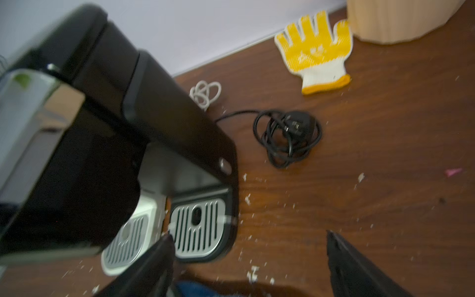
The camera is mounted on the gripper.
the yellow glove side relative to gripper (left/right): Right.
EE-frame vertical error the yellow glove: 10.0 cm up.
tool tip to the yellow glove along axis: 31.6 cm.
